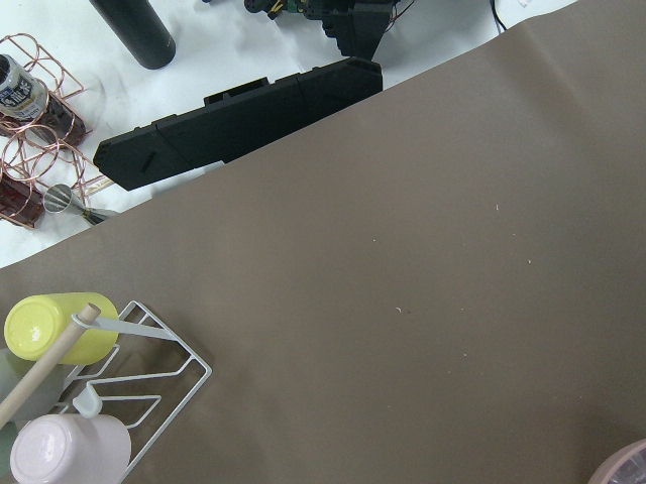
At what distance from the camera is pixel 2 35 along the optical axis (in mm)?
845

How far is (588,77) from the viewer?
572 mm

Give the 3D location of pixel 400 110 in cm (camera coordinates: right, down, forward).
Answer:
(9.7, -17.1, 59.5)

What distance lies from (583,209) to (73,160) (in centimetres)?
73.7

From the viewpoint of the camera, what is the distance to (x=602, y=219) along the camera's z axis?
525mm

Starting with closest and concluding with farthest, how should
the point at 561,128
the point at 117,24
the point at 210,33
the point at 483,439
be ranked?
the point at 483,439, the point at 561,128, the point at 117,24, the point at 210,33

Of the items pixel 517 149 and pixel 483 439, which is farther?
pixel 517 149

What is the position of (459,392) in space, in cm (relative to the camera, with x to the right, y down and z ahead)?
(14.4, 15.7, 49.8)

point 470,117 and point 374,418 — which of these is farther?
point 470,117

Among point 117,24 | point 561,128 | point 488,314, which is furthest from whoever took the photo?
point 117,24

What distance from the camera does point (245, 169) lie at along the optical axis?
1.975 feet

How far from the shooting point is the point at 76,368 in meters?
0.56

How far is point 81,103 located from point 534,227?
0.73 meters

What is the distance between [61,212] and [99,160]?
0.290ft

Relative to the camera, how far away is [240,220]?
1.919 feet

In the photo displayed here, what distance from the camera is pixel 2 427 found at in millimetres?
383

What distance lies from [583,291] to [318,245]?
11.70 inches

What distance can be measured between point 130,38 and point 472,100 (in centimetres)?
52.0

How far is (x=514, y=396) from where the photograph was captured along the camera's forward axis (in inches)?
19.26

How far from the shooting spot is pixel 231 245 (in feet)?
1.90

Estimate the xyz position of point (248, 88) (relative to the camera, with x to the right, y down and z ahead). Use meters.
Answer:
(-0.107, -0.225, 0.675)

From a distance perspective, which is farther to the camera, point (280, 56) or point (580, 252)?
point (280, 56)

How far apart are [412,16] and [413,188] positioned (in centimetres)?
35.0
